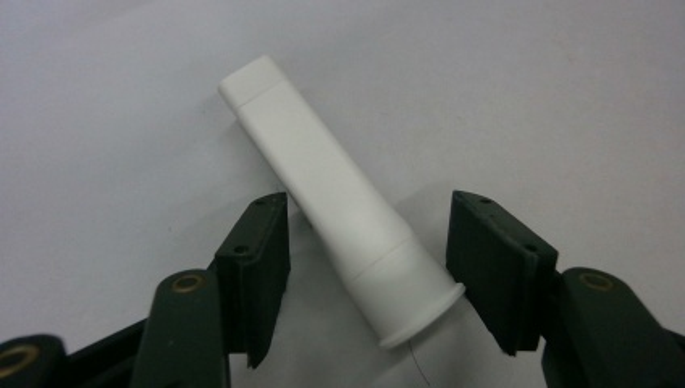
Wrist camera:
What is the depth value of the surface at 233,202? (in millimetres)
about 111 mm
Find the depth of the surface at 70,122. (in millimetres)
about 119 mm
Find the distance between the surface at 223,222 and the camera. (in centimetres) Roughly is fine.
about 11 cm
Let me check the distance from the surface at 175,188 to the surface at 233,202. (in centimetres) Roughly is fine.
about 2 cm
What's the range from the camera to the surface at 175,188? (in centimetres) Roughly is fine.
about 11 cm
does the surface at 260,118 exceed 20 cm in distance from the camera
no
